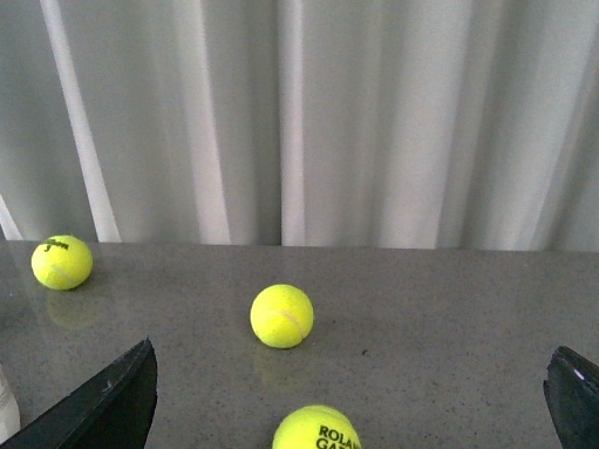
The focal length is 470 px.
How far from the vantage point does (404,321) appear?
1.796 ft

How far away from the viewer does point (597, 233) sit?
0.720 meters

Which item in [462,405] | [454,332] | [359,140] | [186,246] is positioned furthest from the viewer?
[186,246]

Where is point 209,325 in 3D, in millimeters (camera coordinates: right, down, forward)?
(-105, 117, 537)

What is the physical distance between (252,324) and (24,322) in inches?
10.98

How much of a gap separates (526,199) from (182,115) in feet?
1.636

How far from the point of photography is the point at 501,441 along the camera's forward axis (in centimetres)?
39.5

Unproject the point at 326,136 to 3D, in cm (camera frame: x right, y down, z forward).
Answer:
(3.6, -11.7, 63.4)

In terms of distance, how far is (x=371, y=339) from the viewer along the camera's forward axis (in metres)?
0.518

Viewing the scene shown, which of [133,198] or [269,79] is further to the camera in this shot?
[133,198]

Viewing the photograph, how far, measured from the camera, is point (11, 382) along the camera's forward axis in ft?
1.496

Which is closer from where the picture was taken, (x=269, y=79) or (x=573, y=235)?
(x=269, y=79)

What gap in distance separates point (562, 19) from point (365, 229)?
0.370 m

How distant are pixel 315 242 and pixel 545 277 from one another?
0.330 m

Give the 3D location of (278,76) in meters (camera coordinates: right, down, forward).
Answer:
(-0.027, -0.188, 0.607)

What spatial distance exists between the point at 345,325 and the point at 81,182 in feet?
1.456

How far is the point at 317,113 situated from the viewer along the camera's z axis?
2.010 feet

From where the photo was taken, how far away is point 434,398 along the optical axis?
44.0 cm

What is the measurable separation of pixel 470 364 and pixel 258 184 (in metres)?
0.381

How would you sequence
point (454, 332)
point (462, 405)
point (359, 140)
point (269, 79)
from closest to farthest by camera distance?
point (462, 405) < point (454, 332) < point (269, 79) < point (359, 140)

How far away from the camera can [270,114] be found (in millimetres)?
645

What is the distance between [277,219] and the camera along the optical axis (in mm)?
720

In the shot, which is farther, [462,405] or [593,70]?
[593,70]
